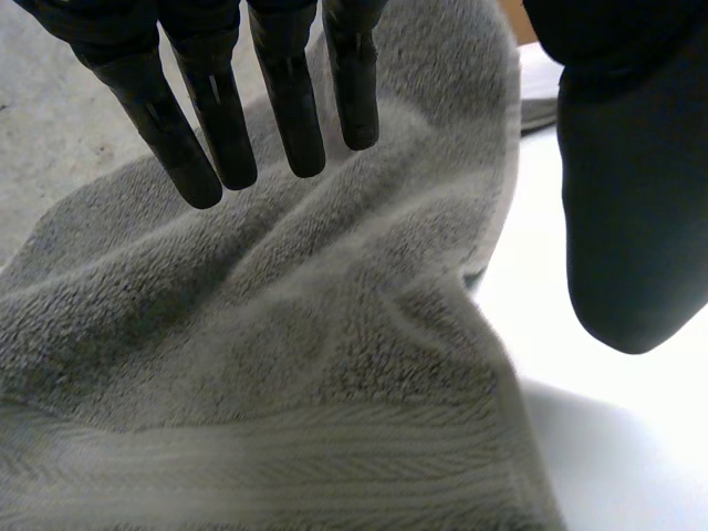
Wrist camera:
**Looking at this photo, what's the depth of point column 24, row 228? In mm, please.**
573 mm.

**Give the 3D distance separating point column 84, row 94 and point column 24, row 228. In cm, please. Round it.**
20 cm.

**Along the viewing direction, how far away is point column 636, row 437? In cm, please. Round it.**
15 cm.

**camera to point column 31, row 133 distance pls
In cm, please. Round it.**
57 cm.

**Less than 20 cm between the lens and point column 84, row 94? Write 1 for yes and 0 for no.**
0

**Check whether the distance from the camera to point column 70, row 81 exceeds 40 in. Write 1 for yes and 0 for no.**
0

